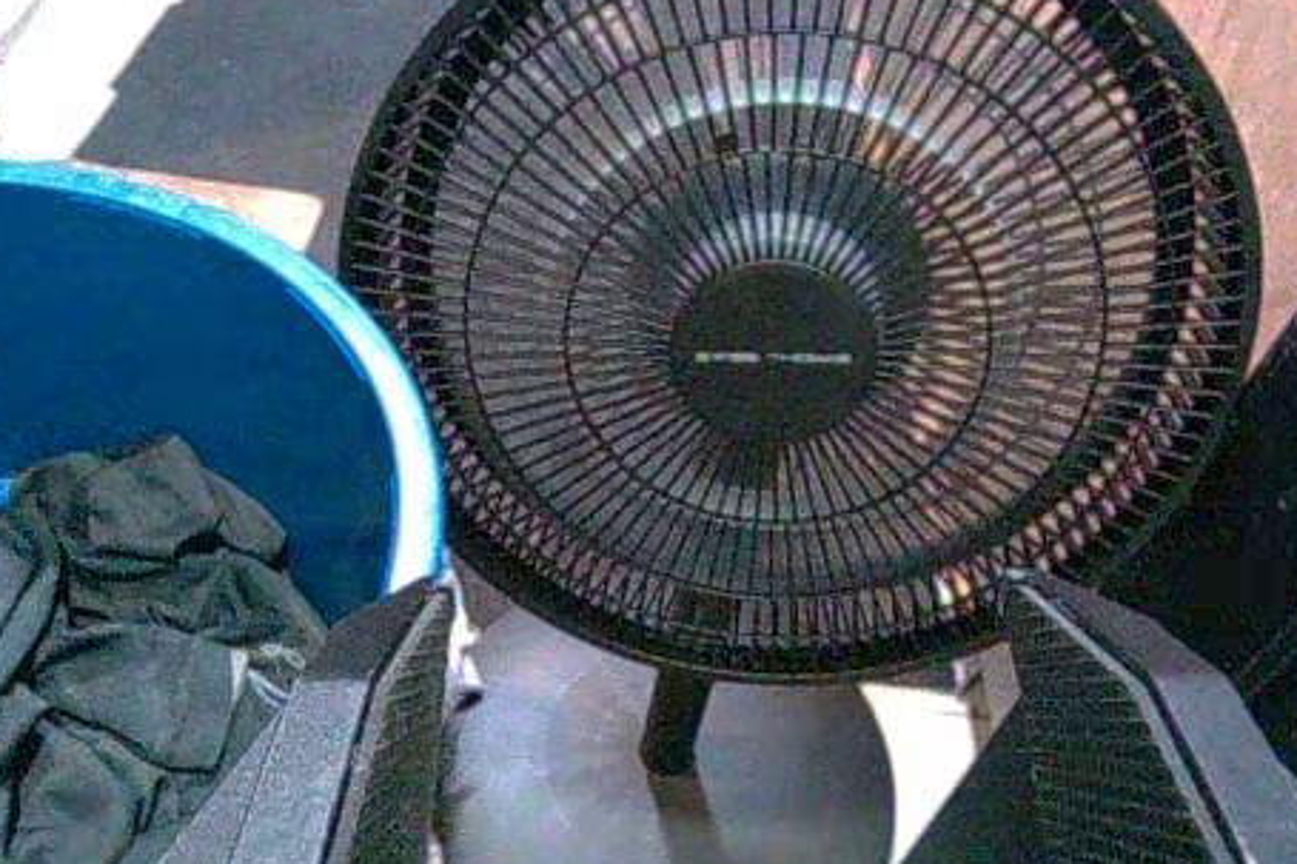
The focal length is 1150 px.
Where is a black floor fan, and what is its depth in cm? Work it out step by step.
Location: (802, 238)
Edges: (375, 123), (991, 593)
Size in the image = √((991 - 375)² + (593 - 123)²) = 775 px
Physical size ≈ 31.4 cm
Distance from the camera = focal length · physical size / size in the image = 1150 · 31.4 / 775 = 46.6 cm
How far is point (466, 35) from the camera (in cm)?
40.2
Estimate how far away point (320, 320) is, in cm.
37.0
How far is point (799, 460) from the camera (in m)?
0.467
